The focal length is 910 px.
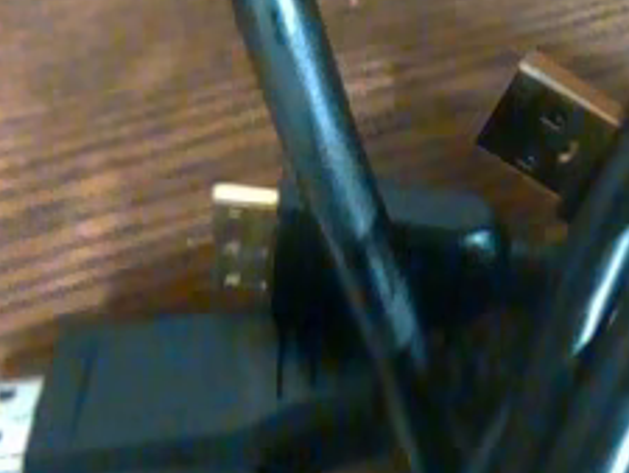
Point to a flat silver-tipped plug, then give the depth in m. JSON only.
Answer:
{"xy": [85, 435], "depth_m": 0.097}

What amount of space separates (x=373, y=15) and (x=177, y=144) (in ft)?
0.09

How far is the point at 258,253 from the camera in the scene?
0.349 ft

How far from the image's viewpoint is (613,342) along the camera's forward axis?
0.07m

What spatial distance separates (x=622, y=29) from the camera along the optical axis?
0.12m

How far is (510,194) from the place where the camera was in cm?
11.4

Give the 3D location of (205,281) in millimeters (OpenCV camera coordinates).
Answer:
(-12, 5, 111)

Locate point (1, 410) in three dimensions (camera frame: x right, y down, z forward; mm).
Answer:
(-32, 18, 103)

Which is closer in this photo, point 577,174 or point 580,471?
point 580,471

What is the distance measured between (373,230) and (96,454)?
3.7 cm

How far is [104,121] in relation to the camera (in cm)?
11.2

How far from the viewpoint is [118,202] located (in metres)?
0.11

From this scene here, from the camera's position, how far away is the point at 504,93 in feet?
0.38

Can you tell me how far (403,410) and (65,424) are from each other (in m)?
0.04

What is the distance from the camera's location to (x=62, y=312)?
0.360 feet

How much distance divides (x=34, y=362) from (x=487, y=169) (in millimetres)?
57

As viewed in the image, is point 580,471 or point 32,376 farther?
point 32,376
